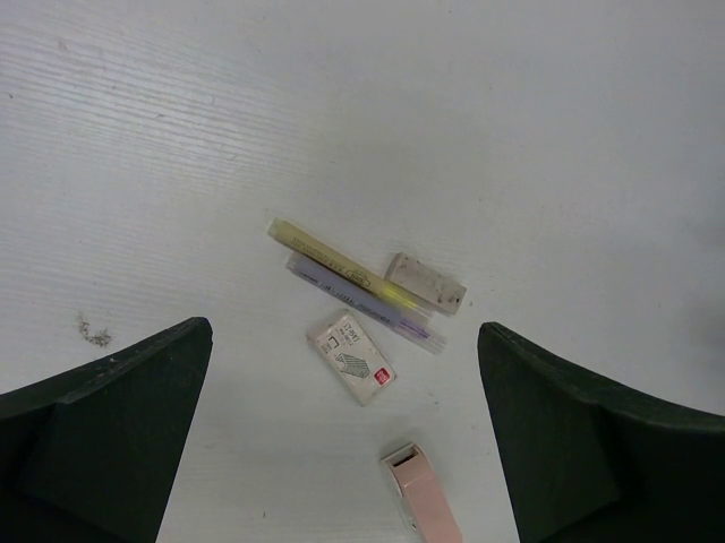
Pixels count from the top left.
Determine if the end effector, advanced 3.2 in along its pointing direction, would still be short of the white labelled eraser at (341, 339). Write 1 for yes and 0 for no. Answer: 0
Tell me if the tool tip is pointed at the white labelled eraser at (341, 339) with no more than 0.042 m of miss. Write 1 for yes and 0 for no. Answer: 0
